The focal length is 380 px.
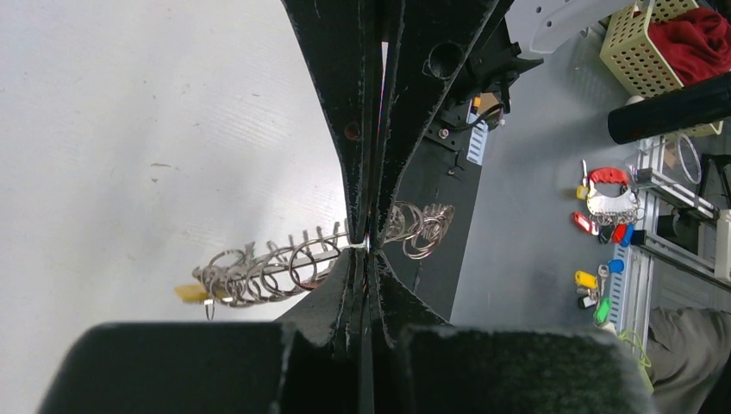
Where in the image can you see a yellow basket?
(654, 44)

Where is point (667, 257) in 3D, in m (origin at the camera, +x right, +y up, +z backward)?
(0.578, -0.093, -0.720)

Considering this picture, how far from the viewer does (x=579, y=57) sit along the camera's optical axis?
0.687m

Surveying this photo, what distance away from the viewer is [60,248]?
335mm

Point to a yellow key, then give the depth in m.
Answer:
(187, 293), 0.374 m

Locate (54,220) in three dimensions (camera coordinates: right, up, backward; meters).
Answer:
(-0.286, -0.010, -0.335)

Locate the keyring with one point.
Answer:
[266,267]

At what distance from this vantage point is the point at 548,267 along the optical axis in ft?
1.970

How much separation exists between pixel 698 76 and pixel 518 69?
0.526 metres

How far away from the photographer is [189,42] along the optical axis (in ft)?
1.308

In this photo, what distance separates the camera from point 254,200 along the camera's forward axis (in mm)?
412

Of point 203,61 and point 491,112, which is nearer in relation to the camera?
point 203,61

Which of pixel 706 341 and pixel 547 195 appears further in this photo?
pixel 706 341

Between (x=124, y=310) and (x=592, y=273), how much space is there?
68.5 centimetres

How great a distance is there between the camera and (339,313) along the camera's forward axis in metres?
0.082

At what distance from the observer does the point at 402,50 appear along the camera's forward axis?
0.090 meters

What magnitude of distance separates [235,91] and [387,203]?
35.0cm

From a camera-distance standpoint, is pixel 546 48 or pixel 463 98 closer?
pixel 546 48

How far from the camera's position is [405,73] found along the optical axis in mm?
94

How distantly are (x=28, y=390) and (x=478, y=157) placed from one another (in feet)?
1.844
